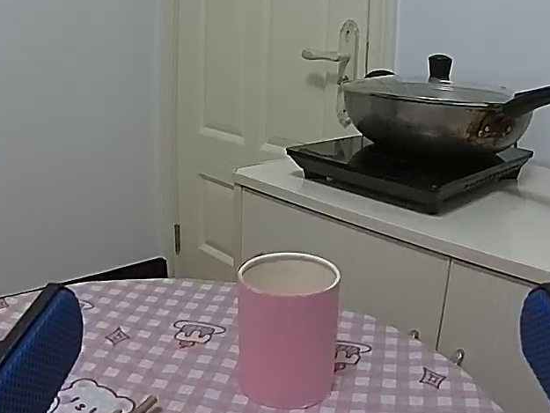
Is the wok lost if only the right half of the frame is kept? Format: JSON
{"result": "no"}
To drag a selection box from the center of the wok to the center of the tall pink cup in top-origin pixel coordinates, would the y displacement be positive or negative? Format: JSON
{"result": "positive"}
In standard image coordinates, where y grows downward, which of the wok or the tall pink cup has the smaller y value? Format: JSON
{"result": "the wok"}
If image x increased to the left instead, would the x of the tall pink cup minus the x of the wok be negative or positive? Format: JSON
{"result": "positive"}
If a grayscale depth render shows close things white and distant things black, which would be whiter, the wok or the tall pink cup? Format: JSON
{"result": "the tall pink cup"}
